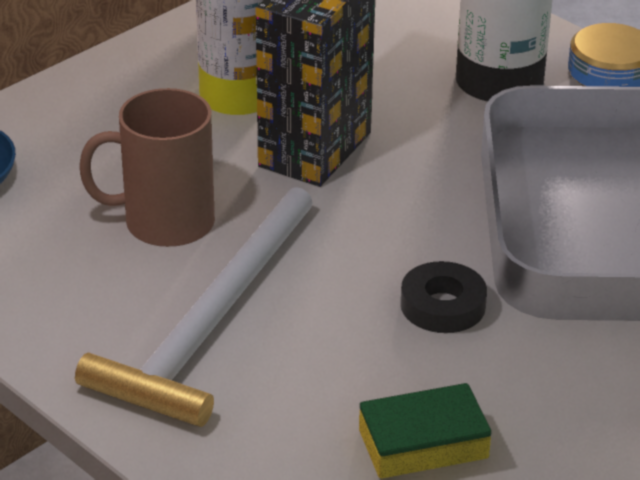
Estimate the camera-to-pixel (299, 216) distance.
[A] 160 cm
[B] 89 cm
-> A
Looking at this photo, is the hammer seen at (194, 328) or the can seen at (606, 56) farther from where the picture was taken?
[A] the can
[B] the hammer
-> A
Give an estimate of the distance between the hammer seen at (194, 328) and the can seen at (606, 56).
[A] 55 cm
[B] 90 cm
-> A
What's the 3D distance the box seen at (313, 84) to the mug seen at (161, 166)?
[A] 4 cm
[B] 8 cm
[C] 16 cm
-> C
